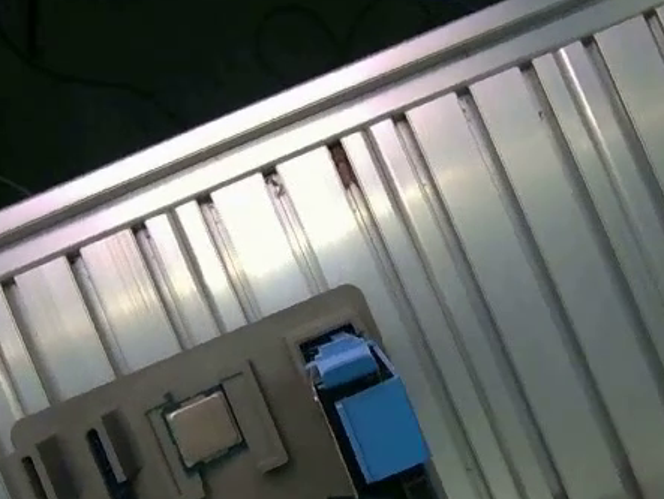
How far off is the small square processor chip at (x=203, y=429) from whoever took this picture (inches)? 12.0
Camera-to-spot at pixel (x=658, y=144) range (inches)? 13.9
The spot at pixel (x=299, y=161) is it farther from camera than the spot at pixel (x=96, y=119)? no
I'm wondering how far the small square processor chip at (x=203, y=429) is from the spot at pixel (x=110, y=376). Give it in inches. 2.5
